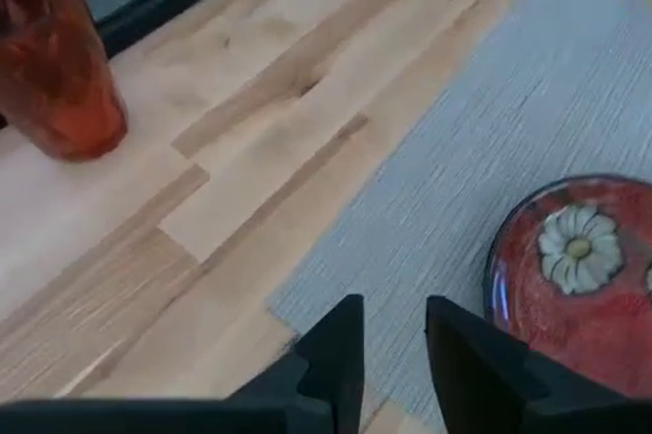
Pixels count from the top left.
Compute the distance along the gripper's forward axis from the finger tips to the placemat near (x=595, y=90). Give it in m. 0.333
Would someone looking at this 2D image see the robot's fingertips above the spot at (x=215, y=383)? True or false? true
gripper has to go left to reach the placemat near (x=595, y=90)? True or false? false
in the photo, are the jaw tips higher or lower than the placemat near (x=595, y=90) lower
